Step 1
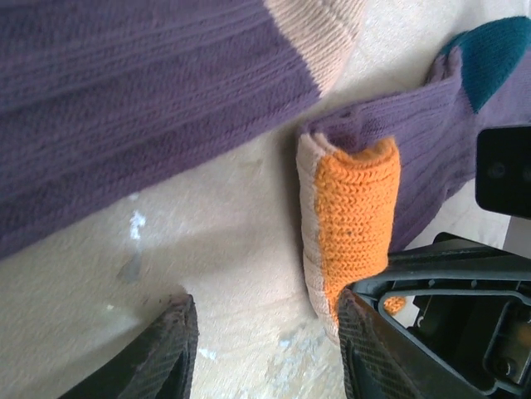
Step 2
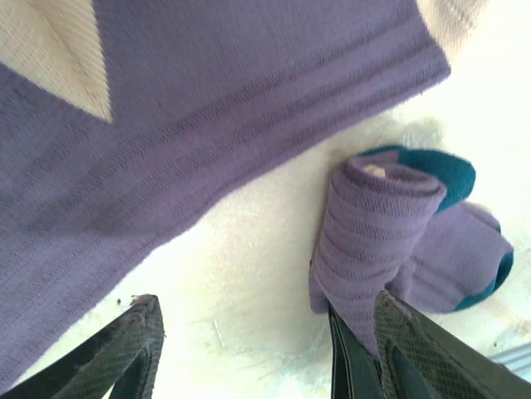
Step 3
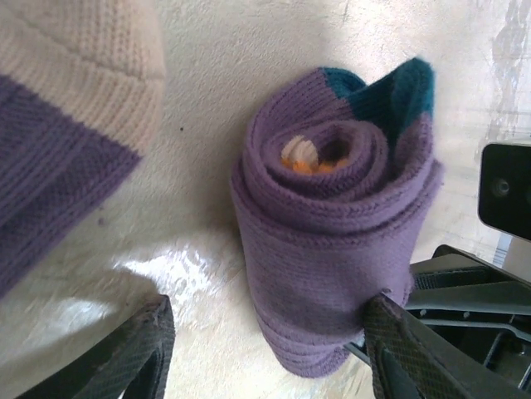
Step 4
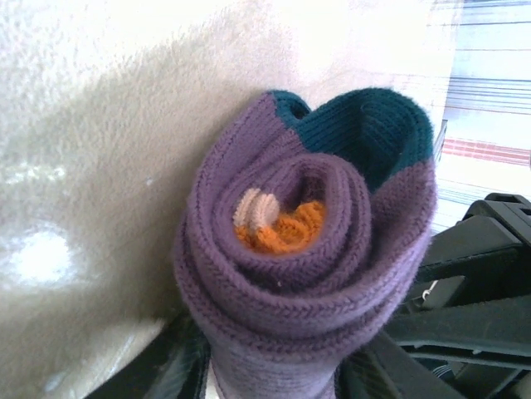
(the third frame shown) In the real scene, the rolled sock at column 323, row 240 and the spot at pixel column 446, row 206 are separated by 22.6 cm, point to point.
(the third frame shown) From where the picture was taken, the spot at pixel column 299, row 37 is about 10.7 cm away.
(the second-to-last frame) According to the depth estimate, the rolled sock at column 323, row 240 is 7.5 cm from the camera.
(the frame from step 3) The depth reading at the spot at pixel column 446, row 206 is 25.7 cm.
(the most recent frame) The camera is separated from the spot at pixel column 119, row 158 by 6.2 cm.
